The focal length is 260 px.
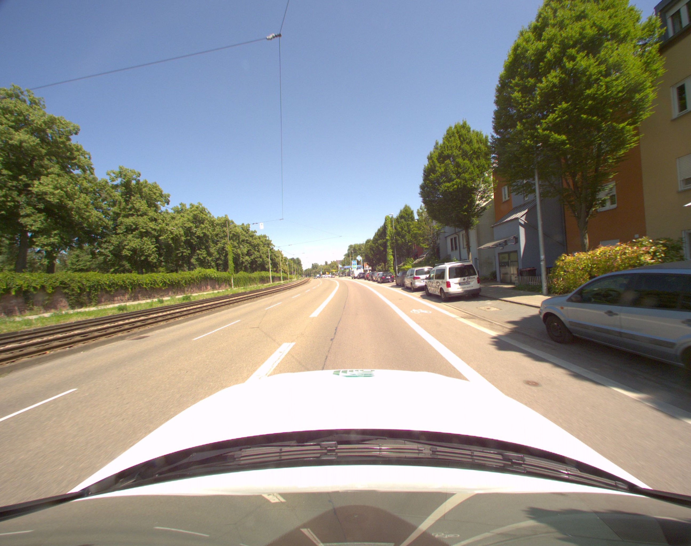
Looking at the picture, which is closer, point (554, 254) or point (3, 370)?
point (3, 370)

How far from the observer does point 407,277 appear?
20502 mm

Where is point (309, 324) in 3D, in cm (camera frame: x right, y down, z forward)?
(-129, 163, 809)

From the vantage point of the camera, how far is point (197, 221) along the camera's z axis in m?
44.4

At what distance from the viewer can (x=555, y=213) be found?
15.1 m

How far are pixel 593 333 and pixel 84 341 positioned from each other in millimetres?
13227

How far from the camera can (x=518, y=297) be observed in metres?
10.7

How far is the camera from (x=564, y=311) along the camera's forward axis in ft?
16.7

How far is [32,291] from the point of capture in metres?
17.3

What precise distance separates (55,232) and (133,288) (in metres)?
7.20

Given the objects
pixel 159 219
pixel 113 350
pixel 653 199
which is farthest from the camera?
pixel 159 219

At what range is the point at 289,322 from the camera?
28.8 feet

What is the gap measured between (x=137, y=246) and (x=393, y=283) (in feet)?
97.9

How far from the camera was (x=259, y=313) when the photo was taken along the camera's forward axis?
12.3m

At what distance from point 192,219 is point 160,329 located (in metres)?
40.3

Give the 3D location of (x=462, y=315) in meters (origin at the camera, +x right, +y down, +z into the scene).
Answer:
(3.99, 1.54, 9.20)

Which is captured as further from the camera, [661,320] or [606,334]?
[606,334]

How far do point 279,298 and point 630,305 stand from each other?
19280 millimetres

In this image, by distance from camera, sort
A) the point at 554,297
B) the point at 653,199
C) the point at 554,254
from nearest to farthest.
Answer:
1. the point at 554,297
2. the point at 653,199
3. the point at 554,254

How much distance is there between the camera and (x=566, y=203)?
11.3m

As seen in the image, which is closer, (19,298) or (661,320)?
(661,320)

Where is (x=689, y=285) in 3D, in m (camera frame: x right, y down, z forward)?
(4.23, 0.18, 3.22)

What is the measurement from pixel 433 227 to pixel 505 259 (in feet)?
36.7
